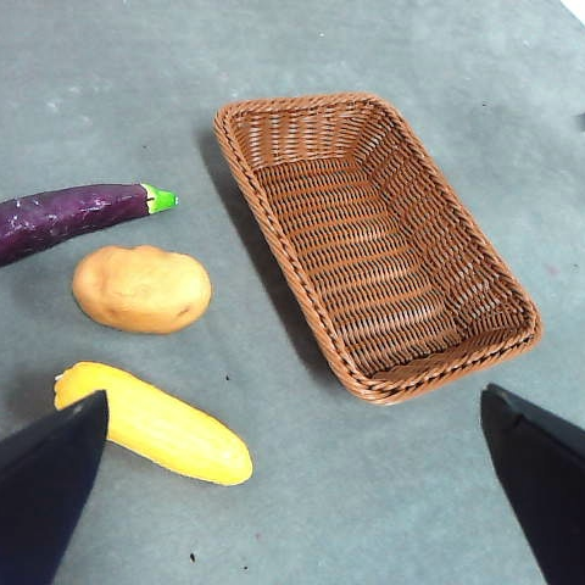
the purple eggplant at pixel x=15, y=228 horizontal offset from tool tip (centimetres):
left 20
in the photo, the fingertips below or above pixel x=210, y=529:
above
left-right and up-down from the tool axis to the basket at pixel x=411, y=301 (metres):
right 0.10, then down 0.11
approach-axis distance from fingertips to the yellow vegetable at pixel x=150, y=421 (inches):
7
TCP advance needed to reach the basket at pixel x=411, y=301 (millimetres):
349
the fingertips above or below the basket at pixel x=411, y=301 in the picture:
below
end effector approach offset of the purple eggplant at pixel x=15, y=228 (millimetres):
266
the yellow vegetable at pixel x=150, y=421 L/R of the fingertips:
left
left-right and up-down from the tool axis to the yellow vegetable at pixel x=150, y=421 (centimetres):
left 9, then down 12
